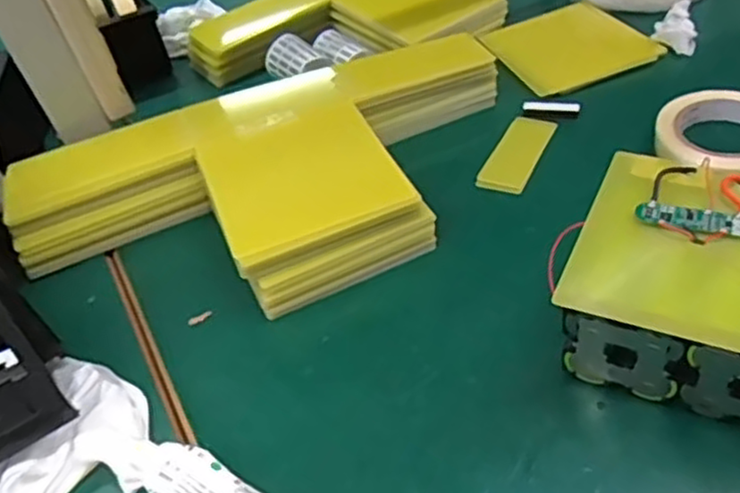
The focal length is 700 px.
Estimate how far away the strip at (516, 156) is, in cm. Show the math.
Edge pixels: (536, 118), (496, 192)
Physical size ~ 7.4 cm
Size in the image = sqrt((536 - 496)**2 + (192 - 118)**2) = 84 px
Distance from the camera = focal length * physical size / size in the image = 700 * 7.4 / 84 = 61.7 cm
